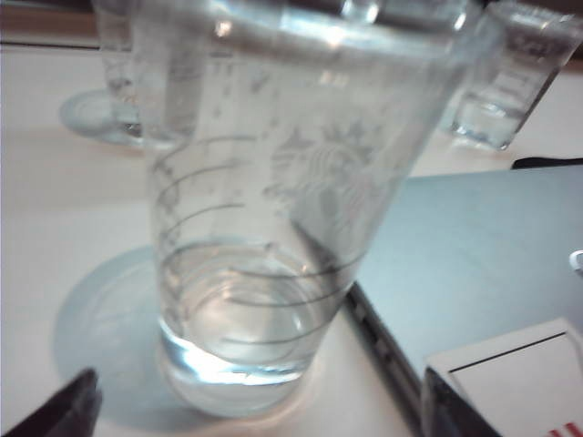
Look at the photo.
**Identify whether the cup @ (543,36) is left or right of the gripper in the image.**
The answer is right.

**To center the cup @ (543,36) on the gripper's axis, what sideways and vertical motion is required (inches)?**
You'd move 8.7 in right and 1.7 in up.

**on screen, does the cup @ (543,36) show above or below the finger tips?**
In the image, the cup @ (543,36) is above the finger tips.

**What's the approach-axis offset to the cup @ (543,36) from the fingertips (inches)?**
13.2 in from the fingertips.

